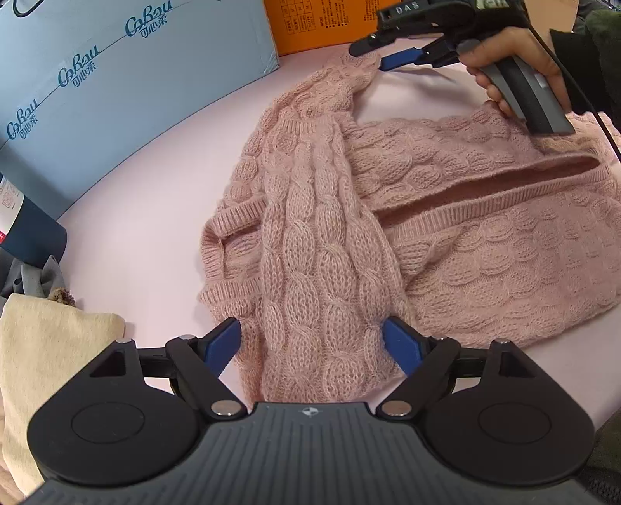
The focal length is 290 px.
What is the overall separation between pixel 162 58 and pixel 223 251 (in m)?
0.223

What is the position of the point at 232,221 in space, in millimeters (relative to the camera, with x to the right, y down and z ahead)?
(-57, -24, 198)

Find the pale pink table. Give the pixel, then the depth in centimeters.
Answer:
(148,202), 24.8 centimeters

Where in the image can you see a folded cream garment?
(43, 350)

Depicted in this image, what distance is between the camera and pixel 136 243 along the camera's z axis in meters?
0.228

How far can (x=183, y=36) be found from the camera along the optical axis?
0.212 meters

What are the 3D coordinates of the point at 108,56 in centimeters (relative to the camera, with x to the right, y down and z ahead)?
(-20.0, -19.3, 17.6)

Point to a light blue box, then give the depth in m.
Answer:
(117, 97), 0.219 m

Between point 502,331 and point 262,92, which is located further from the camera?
point 262,92

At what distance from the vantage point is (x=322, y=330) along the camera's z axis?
149mm

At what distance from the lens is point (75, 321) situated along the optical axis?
0.183m

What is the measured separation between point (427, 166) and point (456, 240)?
5.8 cm

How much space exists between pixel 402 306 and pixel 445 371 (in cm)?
7.5

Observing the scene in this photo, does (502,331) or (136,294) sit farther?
(136,294)

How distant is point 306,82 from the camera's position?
0.270 m

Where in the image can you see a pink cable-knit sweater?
(446, 218)

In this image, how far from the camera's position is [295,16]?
0.286 metres

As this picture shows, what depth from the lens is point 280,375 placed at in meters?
0.147

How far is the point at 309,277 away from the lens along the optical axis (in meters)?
0.158

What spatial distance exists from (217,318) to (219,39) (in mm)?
287
